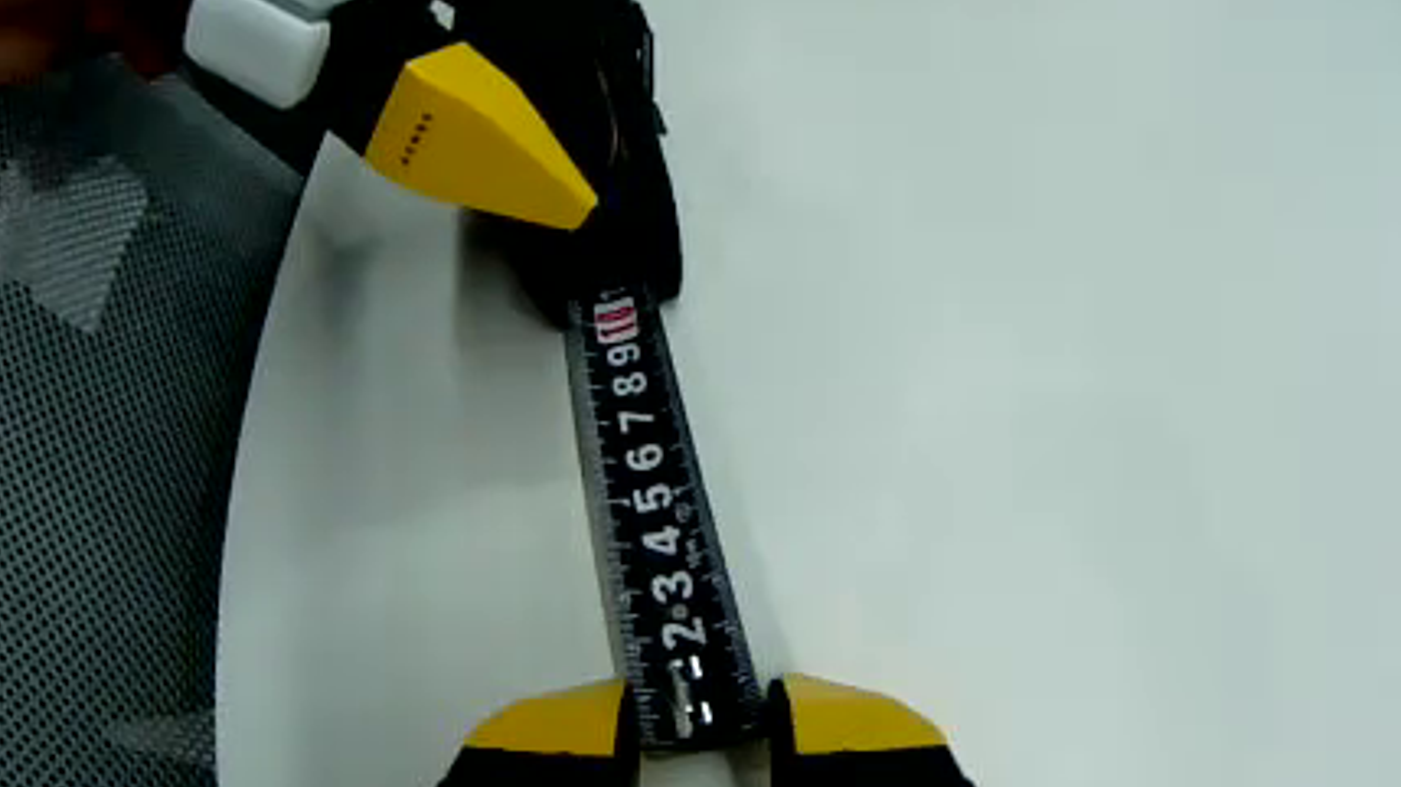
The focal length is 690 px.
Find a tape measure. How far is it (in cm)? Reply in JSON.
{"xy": [693, 684], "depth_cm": 11.5}
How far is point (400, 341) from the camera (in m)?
0.196
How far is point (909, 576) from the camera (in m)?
0.135
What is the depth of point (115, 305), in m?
0.176
